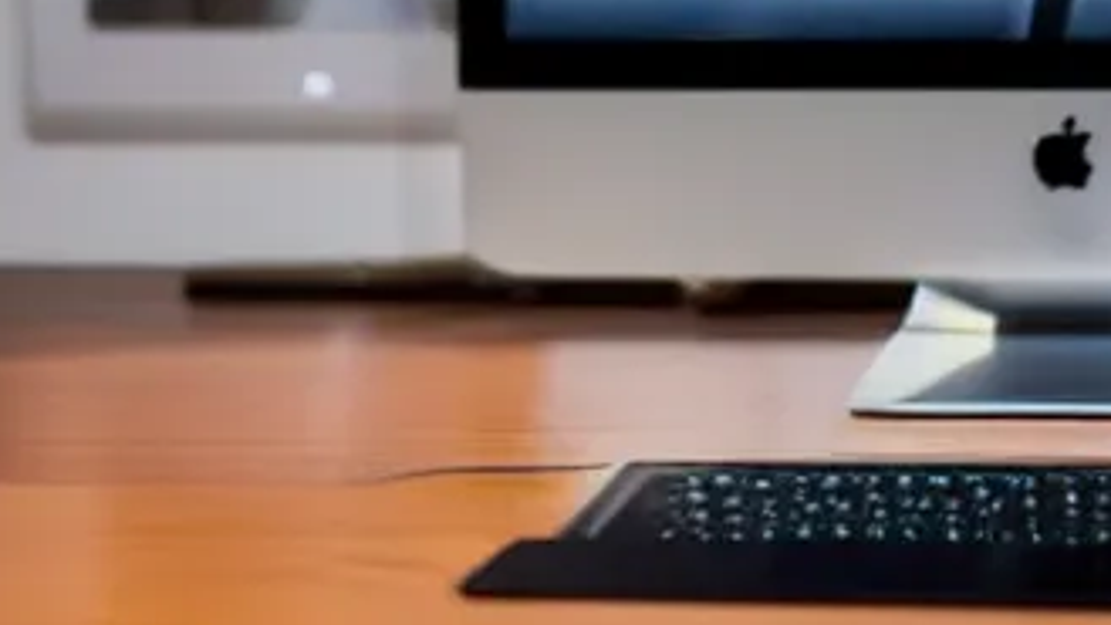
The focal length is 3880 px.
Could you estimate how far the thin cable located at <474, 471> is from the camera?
1.80 m

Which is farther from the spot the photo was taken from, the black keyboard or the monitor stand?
The monitor stand

